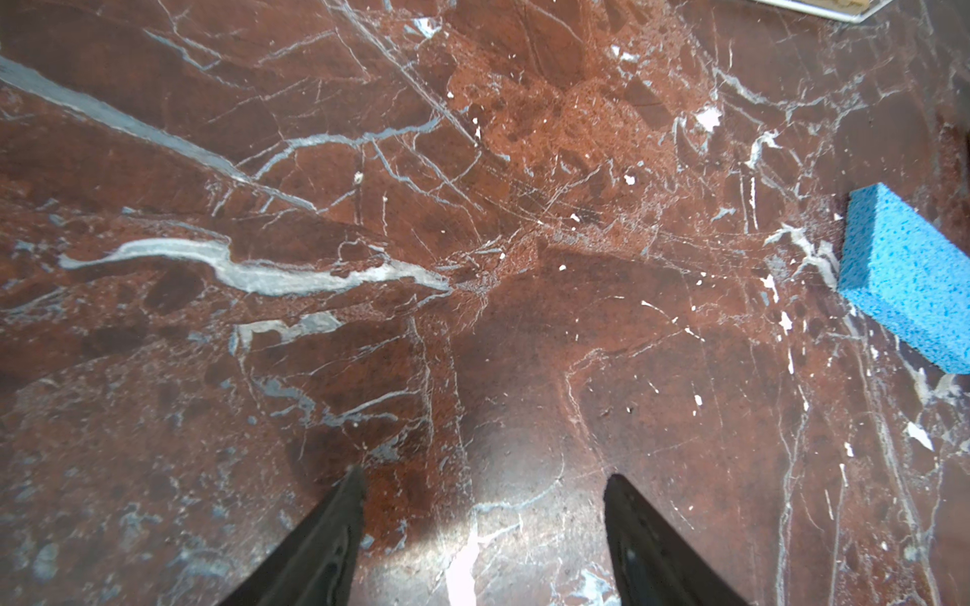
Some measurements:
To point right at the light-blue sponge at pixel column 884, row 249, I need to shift twenty-six centimetres right and two centimetres up.
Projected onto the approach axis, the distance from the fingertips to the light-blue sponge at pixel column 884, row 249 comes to fourteen centimetres.
